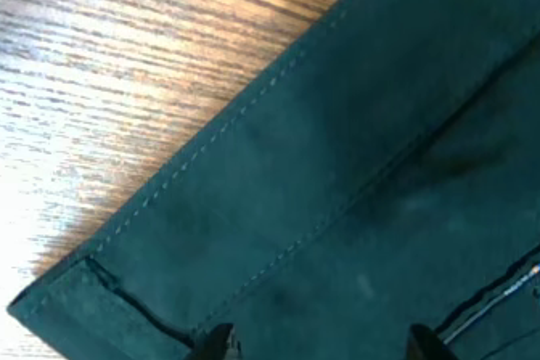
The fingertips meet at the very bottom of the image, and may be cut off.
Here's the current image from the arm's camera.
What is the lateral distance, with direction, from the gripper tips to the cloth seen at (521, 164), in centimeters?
Something like 5.3 cm to the right.
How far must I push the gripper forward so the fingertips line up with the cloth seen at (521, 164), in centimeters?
5.7 cm forward.
